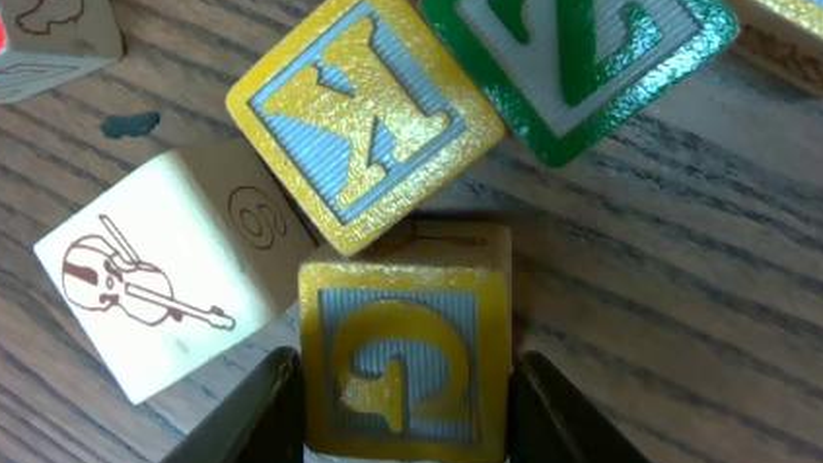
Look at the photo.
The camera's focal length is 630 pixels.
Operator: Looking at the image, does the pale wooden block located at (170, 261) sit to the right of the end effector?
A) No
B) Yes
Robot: A
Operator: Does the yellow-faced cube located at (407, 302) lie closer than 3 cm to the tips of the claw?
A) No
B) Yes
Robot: B
